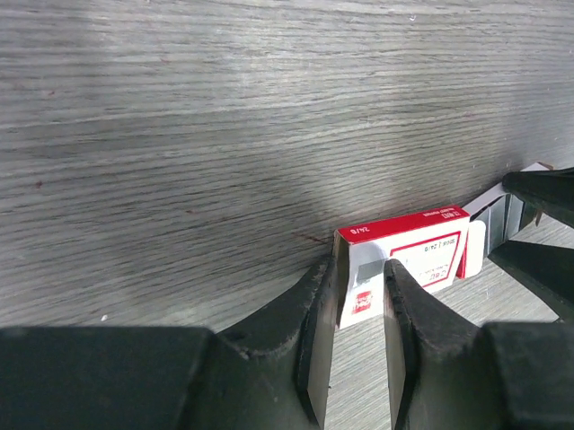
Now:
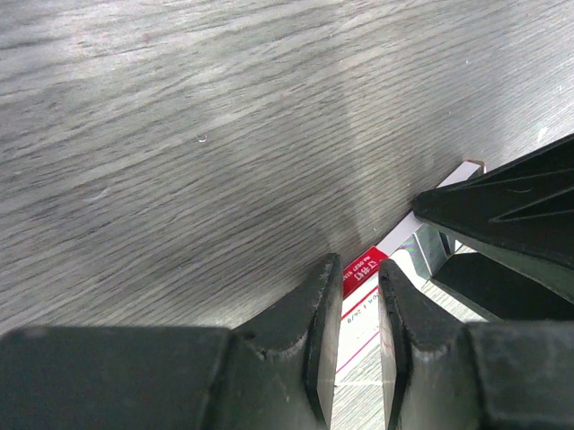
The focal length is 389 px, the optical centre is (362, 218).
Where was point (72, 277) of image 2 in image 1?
[300, 86]
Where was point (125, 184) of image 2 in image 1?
[359, 27]
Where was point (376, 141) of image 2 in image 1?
[499, 86]
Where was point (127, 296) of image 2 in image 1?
[320, 125]
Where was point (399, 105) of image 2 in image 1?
[521, 63]
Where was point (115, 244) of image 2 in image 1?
[333, 74]
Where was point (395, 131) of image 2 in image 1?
[512, 85]
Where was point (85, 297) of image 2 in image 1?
[299, 109]
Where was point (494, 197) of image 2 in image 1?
moved
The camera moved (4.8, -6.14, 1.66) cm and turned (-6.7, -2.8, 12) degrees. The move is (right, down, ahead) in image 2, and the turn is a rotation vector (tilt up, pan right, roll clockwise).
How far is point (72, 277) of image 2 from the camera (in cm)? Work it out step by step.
Match in image 1: (300, 86)
Lens distortion: small
Corrected for the turn = (300, 86) rotated by (6.7, 2.8, -12) degrees = (285, 49)
Parallax in y = 49 - 277 = -228 px
Pixels from centre = 49 - 218 = -169 px
Depth = (focal length × move down - pixels from centre × move ahead) / parallax = (389 × (-6.14) - (-169) × 1.66) / (-228) = (-2388.46 - (-280.54)) / (-228) = -2107.92 / (-228) = 9.2 cm
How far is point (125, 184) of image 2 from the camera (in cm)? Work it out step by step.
Match in image 1: (359, 27)
Lens distortion: small
Corrected for the turn = (359, 27) rotated by (6.7, 2.8, -12) degrees = (331, -29)
Parallax in y = -29 - 184 = -213 px
Pixels from centre = -29 - 218 = -247 px
Depth = (focal length × move down - pixels from centre × move ahead) / parallax = (389 × (-6.14) - (-247) × 1.66) / (-213) = (-2388.46 - (-410.02)) / (-213) = -1978.44 / (-213) = 9.3 cm
